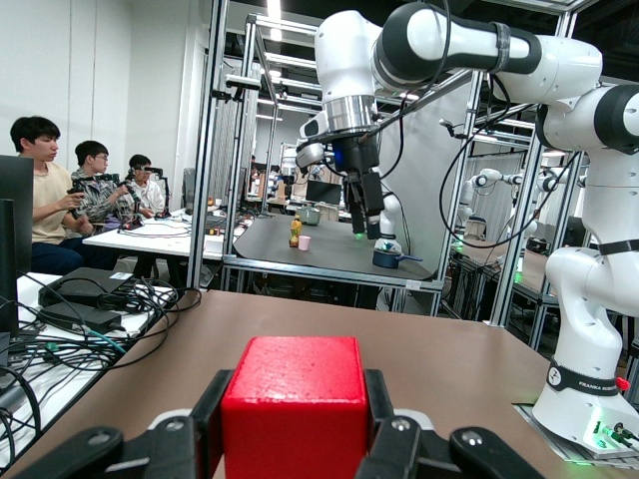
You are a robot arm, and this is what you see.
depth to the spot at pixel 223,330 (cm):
112
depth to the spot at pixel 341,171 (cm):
68
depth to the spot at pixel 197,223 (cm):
141
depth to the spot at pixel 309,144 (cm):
76
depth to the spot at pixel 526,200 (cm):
143
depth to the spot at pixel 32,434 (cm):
62
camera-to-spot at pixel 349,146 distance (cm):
66
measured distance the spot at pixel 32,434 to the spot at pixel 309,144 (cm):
68
